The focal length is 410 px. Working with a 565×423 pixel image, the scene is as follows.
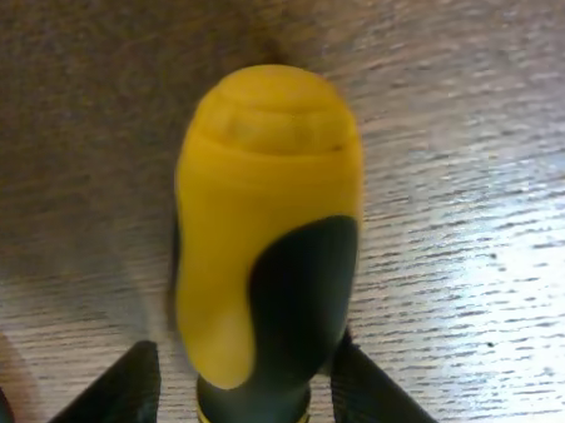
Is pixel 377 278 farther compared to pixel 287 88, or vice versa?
pixel 377 278

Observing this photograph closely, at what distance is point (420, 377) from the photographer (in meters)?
0.10

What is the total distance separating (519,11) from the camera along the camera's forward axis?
6.5 cm

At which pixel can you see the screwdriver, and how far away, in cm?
[267, 240], 6.8 cm

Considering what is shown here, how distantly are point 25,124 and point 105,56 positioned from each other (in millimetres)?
23

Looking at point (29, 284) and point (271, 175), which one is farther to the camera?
point (29, 284)

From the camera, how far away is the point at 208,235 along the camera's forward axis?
69mm

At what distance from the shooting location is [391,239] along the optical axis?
8.3 centimetres

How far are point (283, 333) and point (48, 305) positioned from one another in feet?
0.21

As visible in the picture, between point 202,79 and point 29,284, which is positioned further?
point 29,284

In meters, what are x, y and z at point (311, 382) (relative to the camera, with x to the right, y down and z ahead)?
(0.007, 0.043, 0.102)

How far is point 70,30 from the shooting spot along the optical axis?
0.07 m

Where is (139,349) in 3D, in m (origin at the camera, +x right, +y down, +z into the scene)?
(-0.030, 0.029, 0.083)

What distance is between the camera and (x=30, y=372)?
109mm

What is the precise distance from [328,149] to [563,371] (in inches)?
3.01

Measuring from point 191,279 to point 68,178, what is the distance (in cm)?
3.5

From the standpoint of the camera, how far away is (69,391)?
0.11 metres

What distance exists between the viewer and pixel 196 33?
0.07 m
